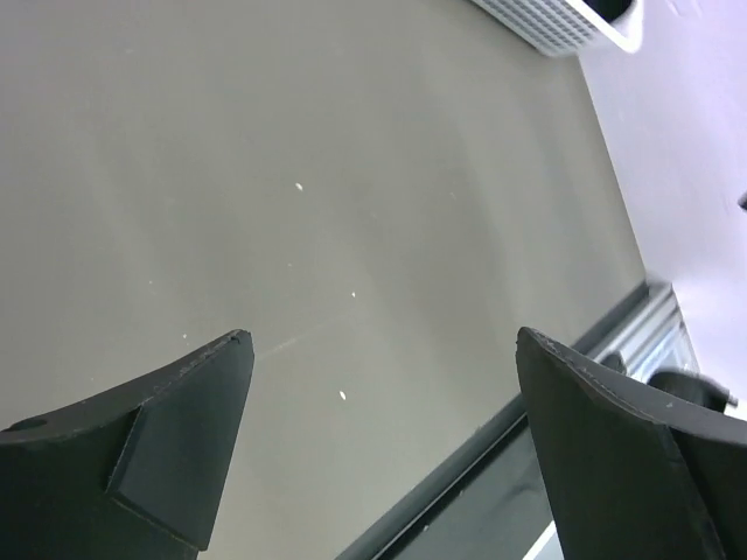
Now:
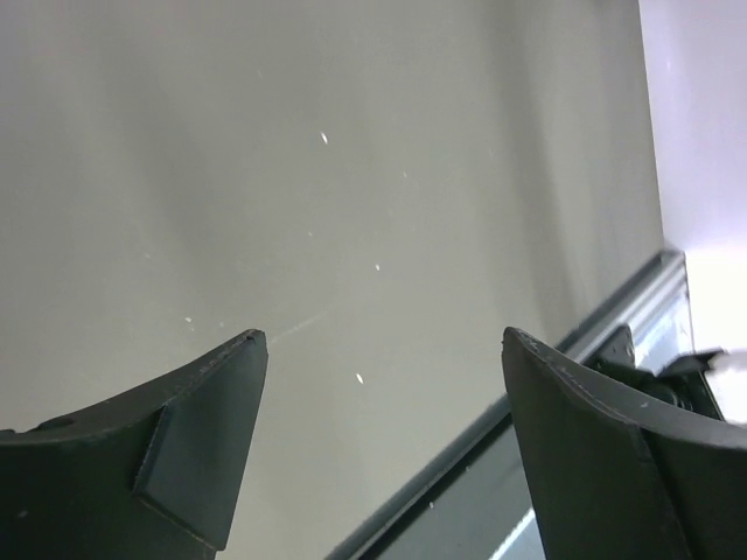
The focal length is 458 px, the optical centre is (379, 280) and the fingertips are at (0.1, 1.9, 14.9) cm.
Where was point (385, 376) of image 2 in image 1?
[367, 394]
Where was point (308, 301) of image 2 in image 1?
[290, 323]
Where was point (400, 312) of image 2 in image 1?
[380, 334]
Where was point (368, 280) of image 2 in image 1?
[347, 305]
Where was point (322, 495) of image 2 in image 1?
[313, 509]
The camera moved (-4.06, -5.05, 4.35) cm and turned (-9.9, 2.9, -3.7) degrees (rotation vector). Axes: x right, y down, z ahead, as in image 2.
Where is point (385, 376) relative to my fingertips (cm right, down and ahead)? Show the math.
Same point in image 1: (367, 394)
Lens distortion: small
Corrected for the turn = (367, 394) rotated by (9.9, -2.9, 3.7) degrees = (340, 311)
Shift in y = 311 - 376 = -65 px
Pixels from centre = 311 - 280 = 31 px
Depth = (focal length * move down - pixels from centre * move ahead) / shift = (458 * (-5.05) - 31 * 4.35) / (-65) = (-2312.9 - 134.85) / (-65) = -2447.75 / (-65) = 37.7 cm
Right of the camera = (x - centre x) * depth / focal length = (385 - 379) * 37.7 / 458 = 0.5 cm
Down from the camera = (y - centre y) * depth / focal length = (376 - 280) * 37.7 / 458 = 7.9 cm
Offset = (right, down, depth) - fingertips = (0.5, 7.9, 37.7) - (0.1, 1.9, 14.9) = (0.4, 6.0, 22.8) cm
Between the fingers? no
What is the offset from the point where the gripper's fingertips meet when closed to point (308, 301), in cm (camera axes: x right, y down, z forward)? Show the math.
Same point in image 1: (290, 323)
Lens distortion: small
Corrected for the turn = (290, 323) rotated by (9.9, -2.9, 3.7) degrees = (266, 237)
Shift in y = 237 - 301 = -64 px
Pixels from centre = 237 - 280 = -43 px
Depth = (focal length * move down - pixels from centre * move ahead) / shift = (458 * (-5.05) - (-43) * 4.35) / (-64) = (-2312.9 - (-187.05)) / (-64) = -2125.85 / (-64) = 33.2 cm
Right of the camera = (x - centre x) * depth / focal length = (308 - 379) * 33.2 / 458 = -5.1 cm
Down from the camera = (y - centre y) * depth / focal length = (301 - 280) * 33.2 / 458 = 1.5 cm
Offset = (right, down, depth) - fingertips = (-5.1, 1.5, 33.2) - (0.1, 1.9, 14.9) = (-5.2, -0.4, 18.3) cm
Between the fingers? no
